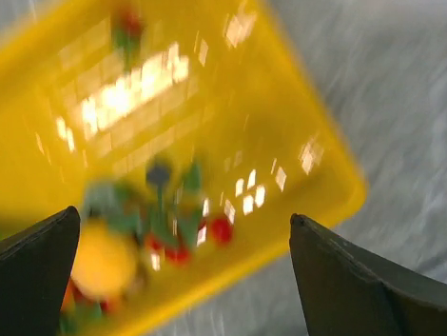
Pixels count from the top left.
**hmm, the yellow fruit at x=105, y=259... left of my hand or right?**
left

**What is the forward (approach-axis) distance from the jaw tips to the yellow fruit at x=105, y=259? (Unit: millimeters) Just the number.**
56

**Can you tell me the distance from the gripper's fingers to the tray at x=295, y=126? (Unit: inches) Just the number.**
8.1

